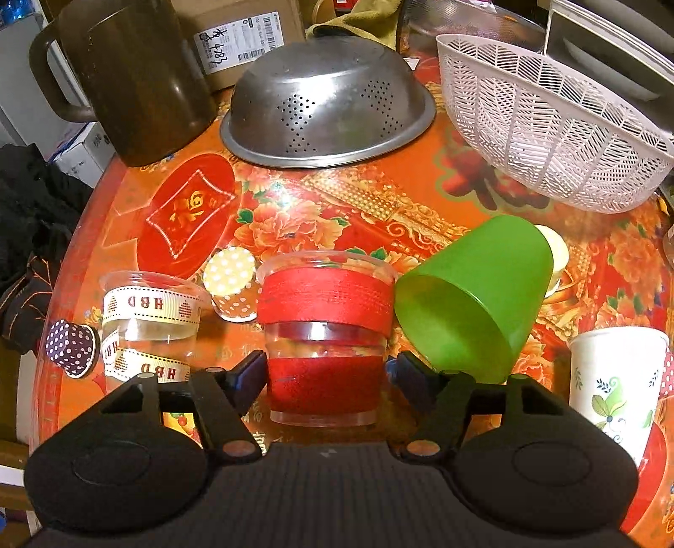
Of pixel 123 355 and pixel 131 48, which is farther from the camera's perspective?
pixel 131 48

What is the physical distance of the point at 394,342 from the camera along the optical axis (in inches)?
7.23

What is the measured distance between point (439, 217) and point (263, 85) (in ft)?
0.690

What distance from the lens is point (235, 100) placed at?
0.969 ft

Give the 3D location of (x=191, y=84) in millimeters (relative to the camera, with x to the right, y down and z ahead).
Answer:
(-171, -238, 297)

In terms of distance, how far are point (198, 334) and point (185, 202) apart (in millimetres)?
144

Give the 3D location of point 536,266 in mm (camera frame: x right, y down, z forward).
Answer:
(103, -8, 134)

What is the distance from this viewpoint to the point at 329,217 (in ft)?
0.782

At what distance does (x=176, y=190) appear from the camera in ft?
0.941

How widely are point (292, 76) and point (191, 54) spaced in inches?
6.48

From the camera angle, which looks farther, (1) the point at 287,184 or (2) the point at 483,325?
(1) the point at 287,184

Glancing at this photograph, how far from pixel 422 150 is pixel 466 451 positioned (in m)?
0.271

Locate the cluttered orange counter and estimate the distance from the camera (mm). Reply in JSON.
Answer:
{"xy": [346, 202], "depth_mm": 243}

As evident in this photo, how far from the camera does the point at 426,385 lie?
99 millimetres

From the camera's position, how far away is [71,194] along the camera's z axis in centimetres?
63.9

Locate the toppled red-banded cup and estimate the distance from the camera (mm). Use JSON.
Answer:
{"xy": [324, 337], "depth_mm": 126}

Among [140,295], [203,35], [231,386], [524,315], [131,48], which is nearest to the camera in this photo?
[231,386]

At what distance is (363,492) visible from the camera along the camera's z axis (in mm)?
45

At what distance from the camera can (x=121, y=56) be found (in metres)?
0.211
